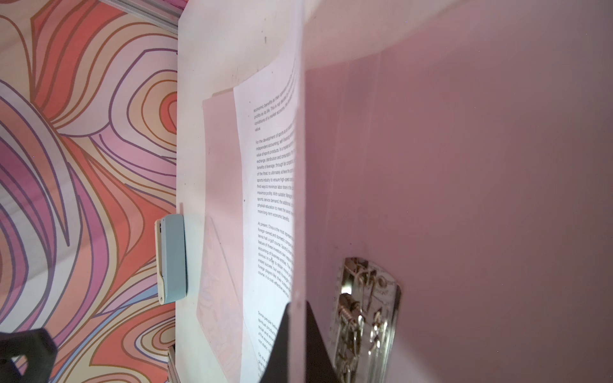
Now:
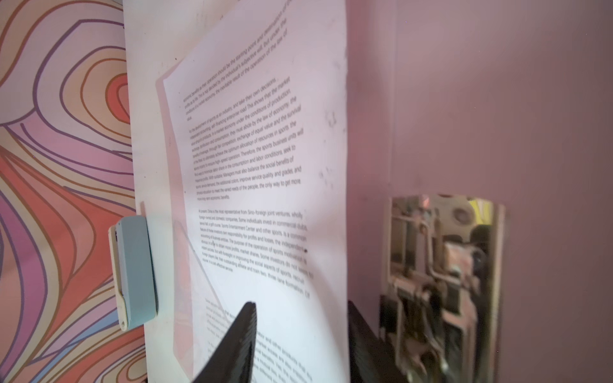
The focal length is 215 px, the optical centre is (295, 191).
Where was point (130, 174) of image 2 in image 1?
[173, 176]
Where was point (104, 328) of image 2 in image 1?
[145, 299]
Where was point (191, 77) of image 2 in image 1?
[227, 122]
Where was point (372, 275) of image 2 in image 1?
[328, 303]
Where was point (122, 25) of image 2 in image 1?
[175, 51]
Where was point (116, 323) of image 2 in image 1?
[155, 295]
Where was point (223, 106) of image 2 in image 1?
[247, 156]
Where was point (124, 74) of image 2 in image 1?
[174, 92]
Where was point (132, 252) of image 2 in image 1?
[172, 244]
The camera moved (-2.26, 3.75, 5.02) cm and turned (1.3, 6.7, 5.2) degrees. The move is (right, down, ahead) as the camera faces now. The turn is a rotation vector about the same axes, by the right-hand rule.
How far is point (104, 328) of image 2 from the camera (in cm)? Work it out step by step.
Match in image 1: (145, 299)
Lens distortion: small, but non-square pixels can throw off triangulation
Depth by eye ≈ 40.3 cm
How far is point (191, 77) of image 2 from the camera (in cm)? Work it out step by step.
Match in image 1: (227, 122)
Lens distortion: small, but non-square pixels can throw off triangulation
Depth by eye ≈ 20.3 cm
